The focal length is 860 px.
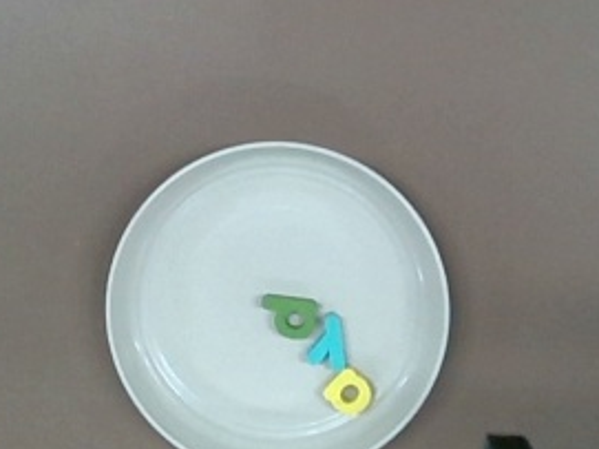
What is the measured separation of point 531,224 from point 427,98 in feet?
0.316

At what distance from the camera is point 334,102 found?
0.502 metres

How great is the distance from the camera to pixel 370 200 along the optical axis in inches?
19.53

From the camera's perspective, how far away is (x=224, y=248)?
51.1 cm

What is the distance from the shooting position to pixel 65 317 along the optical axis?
0.531 meters

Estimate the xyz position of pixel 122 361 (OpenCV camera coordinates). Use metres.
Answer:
(-0.103, 0.079, 0.508)

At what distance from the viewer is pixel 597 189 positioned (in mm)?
502

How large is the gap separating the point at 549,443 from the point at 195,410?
21.3 cm

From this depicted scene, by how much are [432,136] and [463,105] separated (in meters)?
0.026

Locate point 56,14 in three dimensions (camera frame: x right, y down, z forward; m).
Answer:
(-0.146, -0.126, 0.503)

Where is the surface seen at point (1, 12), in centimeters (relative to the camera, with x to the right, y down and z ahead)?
(-18.0, -12.8, 50.4)

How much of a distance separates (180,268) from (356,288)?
0.346 ft

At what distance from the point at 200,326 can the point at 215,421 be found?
58 mm

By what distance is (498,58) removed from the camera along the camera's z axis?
1.618ft

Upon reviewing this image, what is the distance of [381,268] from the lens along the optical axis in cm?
50.7

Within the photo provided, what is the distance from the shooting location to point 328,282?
512 millimetres

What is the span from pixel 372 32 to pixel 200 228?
0.154m

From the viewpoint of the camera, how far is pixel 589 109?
49.5 cm
